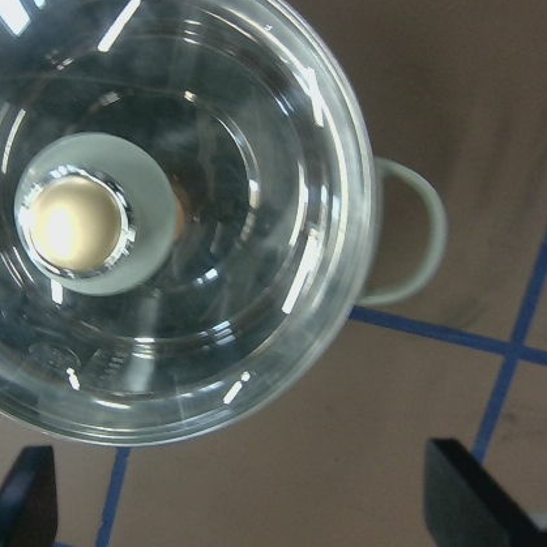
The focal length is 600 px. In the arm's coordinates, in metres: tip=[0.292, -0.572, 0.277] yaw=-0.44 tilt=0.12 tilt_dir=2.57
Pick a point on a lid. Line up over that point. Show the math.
Lid: at (124, 188)
Spot straight below the gripper: (250, 301)
Gap right in the picture ≈ -0.047 m
Gap up in the picture ≈ 0.071 m
Picture right, in the arm's axes = (cos(yaw), sin(yaw)) = (cos(-0.44), sin(-0.44)) = (0.905, -0.426)
Picture up, in the arm's axes = (-sin(yaw), cos(yaw)) = (0.426, 0.905)
Move = gap right × picture right + gap up × picture up = -0.047 × (0.905, -0.426) + 0.071 × (0.426, 0.905) = (-0.012, 0.084) m
New position = tip + move = (0.292, -0.572) + (-0.012, 0.084) = (0.280, -0.488) m
Distance to move = √((-0.012)² + 0.084²) = 0.085 m
Already lined up (within 0.02 m)? 0.085 ≥ 0.02, so no
